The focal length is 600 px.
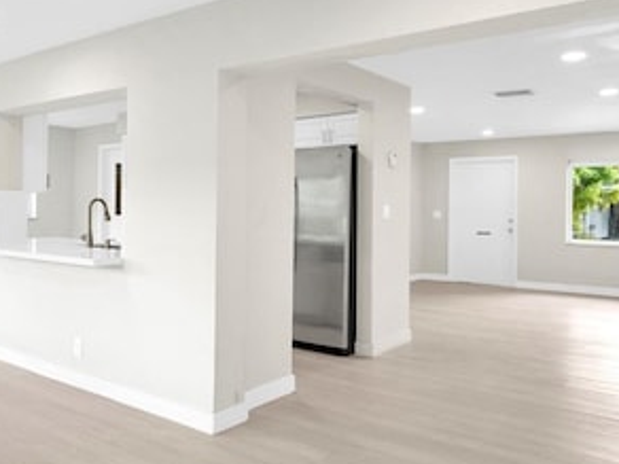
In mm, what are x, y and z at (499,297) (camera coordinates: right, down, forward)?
(2669, 950, 9841)

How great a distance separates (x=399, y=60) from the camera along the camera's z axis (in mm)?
5187

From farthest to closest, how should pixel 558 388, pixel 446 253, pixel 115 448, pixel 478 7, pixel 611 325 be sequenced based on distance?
pixel 446 253, pixel 611 325, pixel 558 388, pixel 115 448, pixel 478 7

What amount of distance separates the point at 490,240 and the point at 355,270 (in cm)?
621

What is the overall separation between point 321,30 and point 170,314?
193cm

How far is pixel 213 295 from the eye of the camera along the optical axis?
3.59 m

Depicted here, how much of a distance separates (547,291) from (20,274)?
8.56 meters

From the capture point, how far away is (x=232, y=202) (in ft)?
12.1

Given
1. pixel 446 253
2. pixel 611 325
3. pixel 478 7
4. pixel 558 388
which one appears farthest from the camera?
pixel 446 253

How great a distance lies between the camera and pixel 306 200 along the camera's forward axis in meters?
5.82

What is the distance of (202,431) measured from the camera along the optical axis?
11.9 ft

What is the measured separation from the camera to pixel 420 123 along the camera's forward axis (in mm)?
9200

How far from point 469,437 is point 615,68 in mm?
3639

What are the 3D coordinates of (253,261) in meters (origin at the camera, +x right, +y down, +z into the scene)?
(-0.40, 0.20, 4.04)

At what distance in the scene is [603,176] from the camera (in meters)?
10.8

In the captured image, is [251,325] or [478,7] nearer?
[478,7]

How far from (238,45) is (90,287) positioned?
203 cm

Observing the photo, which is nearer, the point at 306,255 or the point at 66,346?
the point at 66,346

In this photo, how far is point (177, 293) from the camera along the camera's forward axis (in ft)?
12.3

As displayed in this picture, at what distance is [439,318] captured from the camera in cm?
788

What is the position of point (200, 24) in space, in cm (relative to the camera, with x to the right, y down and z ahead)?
(-67, -127, 358)

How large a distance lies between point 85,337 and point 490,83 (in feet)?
14.9

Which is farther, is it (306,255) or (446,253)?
(446,253)
